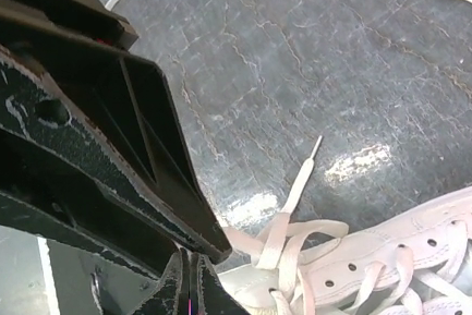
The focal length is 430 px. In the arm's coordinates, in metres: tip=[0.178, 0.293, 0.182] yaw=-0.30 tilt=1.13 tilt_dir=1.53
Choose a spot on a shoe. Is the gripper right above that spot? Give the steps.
Shoe: at (452, 274)
Where the gripper would land: (257, 271)
Gap right in the image: about 0.082 m
Gap up in the image: about -0.003 m
Image right, in the arm's axes = (cos(yaw), sin(yaw)) = (cos(-0.30), sin(-0.30)) = (0.955, -0.296)
Image up, in the arm's axes = (-sin(yaw), cos(yaw)) = (0.296, 0.955)
Move = gap right * image right + gap up * image up = 0.082 * (0.955, -0.296) + (-0.003) * (0.296, 0.955) = (0.077, -0.027) m
Target = tip + move = (0.178, 0.293) + (0.077, -0.027) = (0.255, 0.266) m
Length of the move = sqrt(0.077^2 + (-0.027)^2) = 0.082 m
Lined up (within 0.02 m)? 0.082 >= 0.02, so no
